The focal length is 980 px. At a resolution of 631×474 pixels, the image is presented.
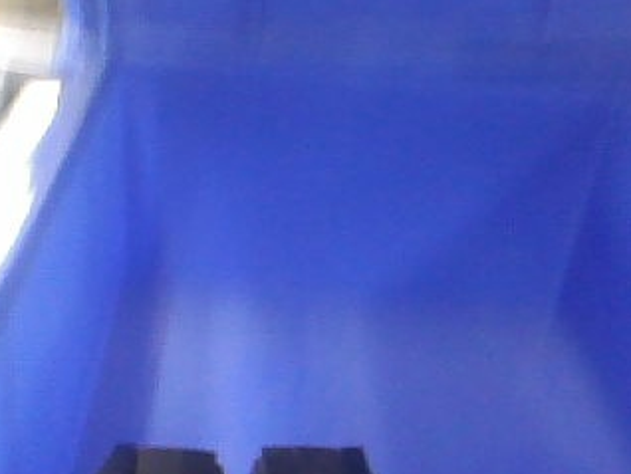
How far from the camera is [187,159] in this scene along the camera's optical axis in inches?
24.83

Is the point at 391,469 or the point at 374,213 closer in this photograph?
the point at 391,469

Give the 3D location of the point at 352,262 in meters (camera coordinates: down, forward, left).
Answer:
(0.017, 0.665, -0.024)

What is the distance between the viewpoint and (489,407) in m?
0.582

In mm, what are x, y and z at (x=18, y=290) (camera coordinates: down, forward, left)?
(19, 346, 107)

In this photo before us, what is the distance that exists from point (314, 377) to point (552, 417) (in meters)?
0.137

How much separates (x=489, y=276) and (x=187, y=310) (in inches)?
7.97

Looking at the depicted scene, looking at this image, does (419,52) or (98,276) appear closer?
(98,276)

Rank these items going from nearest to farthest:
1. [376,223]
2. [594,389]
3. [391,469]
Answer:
1. [391,469]
2. [594,389]
3. [376,223]

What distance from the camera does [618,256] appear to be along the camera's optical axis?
0.600m

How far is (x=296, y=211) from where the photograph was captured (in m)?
0.649

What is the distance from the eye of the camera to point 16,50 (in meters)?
0.977

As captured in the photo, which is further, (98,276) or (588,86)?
(588,86)

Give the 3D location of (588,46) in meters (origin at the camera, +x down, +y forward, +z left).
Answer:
(-0.118, 0.649, -0.169)

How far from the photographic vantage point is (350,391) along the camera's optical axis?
578mm

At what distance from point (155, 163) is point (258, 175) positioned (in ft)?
0.220

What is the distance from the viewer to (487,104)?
2.079ft

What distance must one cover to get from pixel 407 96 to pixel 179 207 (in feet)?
0.528

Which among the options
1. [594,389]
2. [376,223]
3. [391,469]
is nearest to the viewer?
[391,469]

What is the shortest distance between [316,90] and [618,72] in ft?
0.621

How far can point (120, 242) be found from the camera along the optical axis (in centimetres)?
62.4

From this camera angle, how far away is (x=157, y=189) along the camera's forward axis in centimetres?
63.6

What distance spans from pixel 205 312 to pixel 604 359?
244mm
